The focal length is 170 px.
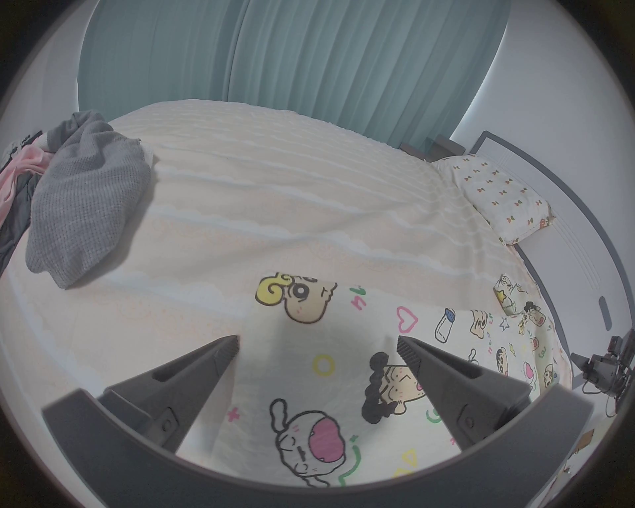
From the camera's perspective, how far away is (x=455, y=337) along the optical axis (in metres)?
0.13

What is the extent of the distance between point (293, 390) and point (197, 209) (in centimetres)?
16.5

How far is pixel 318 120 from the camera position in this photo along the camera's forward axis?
0.71 m

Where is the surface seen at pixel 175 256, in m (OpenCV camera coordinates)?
(-0.104, 0.002, 0.105)

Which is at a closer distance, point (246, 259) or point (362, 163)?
point (246, 259)

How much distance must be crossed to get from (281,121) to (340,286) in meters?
0.61

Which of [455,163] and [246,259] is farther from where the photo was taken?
[455,163]

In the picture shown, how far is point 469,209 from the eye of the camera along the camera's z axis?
0.49 m

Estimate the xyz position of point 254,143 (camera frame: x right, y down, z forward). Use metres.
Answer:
(-0.120, -0.215, 0.286)

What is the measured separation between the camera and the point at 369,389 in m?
0.08

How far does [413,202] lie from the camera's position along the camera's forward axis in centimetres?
30.9

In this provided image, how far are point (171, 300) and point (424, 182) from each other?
65.7 cm

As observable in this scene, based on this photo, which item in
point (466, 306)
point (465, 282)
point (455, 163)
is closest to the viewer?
point (466, 306)

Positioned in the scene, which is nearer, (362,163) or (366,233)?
(366,233)

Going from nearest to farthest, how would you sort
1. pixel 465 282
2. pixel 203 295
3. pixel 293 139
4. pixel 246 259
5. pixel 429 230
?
1. pixel 203 295
2. pixel 246 259
3. pixel 465 282
4. pixel 429 230
5. pixel 293 139

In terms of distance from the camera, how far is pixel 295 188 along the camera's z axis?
20.9 centimetres

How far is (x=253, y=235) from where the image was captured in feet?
0.46

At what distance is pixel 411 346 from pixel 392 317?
3.7 centimetres

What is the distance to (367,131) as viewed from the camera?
41.35 inches

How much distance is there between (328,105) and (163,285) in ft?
4.24

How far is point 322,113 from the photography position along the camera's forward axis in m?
0.94

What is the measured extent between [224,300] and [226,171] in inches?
6.98

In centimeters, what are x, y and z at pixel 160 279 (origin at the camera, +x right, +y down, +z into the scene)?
(-10.5, 1.7, 9.0)
